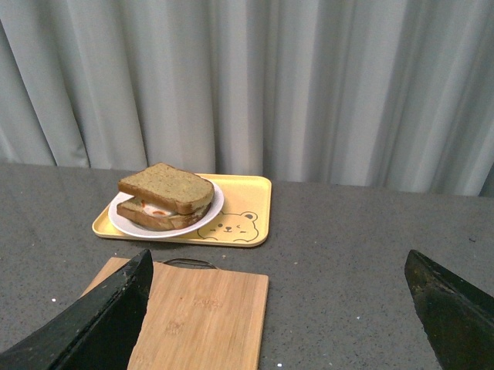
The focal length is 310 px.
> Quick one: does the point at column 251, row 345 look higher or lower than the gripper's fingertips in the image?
lower
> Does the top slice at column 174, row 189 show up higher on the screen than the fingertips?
yes
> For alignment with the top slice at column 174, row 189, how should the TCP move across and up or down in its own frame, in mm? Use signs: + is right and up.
(-134, -194)
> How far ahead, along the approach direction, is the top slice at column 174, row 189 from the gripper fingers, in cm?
37.7
